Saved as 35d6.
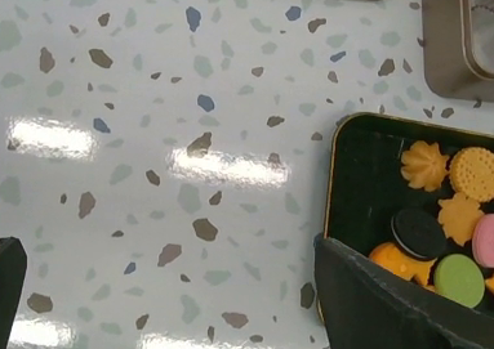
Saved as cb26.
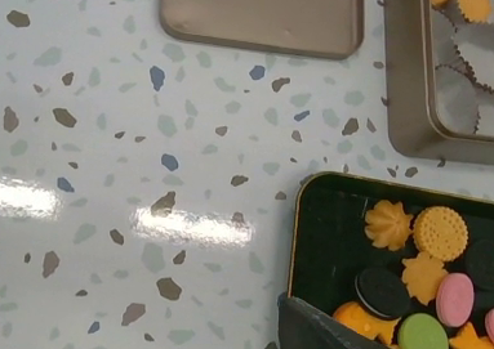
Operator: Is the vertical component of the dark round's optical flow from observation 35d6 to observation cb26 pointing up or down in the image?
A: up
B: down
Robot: B: down
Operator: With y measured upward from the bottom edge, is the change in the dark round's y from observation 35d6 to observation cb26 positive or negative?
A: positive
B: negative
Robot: B: negative
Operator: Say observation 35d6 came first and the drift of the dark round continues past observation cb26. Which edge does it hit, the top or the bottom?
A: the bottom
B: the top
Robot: A: the bottom
